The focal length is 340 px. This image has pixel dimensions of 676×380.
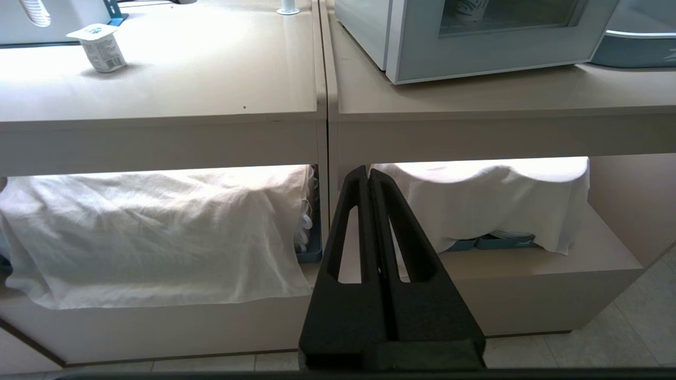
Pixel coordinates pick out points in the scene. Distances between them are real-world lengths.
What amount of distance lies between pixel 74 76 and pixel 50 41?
0.190m

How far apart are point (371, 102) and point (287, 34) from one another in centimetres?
32.9

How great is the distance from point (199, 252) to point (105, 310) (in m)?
0.290

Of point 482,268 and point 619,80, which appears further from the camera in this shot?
point 482,268

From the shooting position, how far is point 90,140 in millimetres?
504

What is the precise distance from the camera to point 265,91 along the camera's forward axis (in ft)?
1.781

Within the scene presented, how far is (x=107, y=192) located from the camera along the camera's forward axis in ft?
2.685

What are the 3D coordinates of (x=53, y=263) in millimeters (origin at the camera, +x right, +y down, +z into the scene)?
(-683, 166, 821)

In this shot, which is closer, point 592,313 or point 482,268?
point 482,268

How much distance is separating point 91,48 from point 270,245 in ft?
1.642

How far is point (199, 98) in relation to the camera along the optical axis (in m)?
0.524

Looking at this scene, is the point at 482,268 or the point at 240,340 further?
the point at 240,340

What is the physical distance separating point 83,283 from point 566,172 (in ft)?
3.880

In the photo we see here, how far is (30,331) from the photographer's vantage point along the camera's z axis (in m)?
0.902

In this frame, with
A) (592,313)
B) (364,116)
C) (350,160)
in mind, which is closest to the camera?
(364,116)

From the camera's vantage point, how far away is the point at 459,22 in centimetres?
62.9

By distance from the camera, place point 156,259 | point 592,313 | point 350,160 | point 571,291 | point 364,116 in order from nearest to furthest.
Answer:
point 364,116 < point 350,160 < point 156,259 < point 571,291 < point 592,313

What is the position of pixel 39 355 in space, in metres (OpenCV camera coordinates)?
(-0.843, 0.457, 0.970)

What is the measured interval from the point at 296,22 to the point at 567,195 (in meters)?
0.739

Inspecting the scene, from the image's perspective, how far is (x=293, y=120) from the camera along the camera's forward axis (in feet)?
1.671

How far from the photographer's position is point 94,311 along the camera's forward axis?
0.851m

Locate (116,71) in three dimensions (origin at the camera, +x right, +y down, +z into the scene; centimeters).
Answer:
(-38.6, -21.4, 59.6)

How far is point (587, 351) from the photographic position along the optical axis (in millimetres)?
1146
